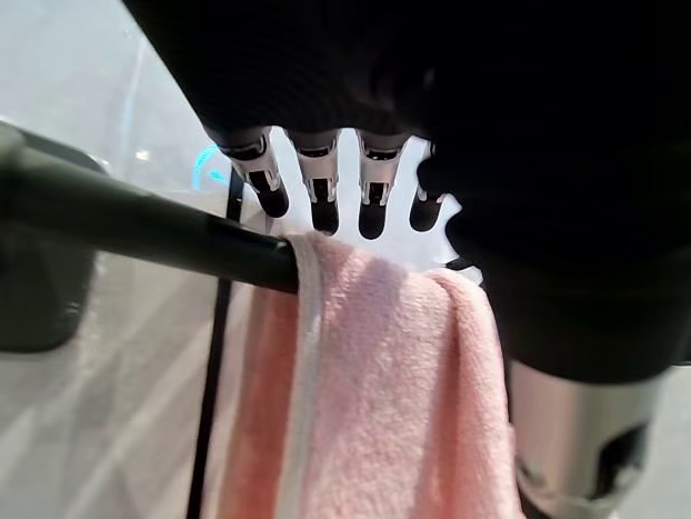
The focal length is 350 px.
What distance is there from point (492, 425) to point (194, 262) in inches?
4.75

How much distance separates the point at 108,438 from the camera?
4.56 inches

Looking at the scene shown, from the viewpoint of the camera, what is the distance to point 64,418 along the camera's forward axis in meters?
0.109

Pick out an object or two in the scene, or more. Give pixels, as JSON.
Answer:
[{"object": "dark wall rail", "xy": [137, 222]}]

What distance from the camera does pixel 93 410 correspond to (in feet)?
0.375

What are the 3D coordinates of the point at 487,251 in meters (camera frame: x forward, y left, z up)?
(0.064, -0.026, 0.001)

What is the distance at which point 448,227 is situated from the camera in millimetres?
74

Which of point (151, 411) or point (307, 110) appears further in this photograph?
point (151, 411)

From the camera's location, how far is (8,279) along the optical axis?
4.16 inches

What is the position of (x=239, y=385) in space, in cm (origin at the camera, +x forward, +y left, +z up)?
(13.9, 4.3, -5.1)

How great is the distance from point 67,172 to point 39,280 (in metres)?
0.047

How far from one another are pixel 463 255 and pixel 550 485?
6.3 centimetres

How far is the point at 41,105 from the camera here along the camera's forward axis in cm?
12.4

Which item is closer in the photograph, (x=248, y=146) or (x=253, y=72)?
(x=253, y=72)

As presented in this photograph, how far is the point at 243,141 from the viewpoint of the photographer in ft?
0.359

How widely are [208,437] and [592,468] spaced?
0.419 ft

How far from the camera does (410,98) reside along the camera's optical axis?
0.206ft
